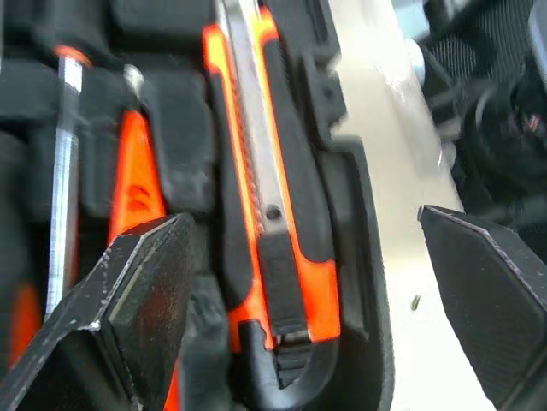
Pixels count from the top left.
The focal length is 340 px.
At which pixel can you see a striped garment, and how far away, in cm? I can't answer that: there isn't a striped garment in the photo.
What's the z-distance of pixel 190,52 from the camera? Measure in cm. ~13.3 cm
Depth to the knife at pixel 265,197, please. Measure in cm. ~11.5 cm
Is pixel 120,295 nearer to the camera than pixel 7,175, or the other way round? Pixel 120,295
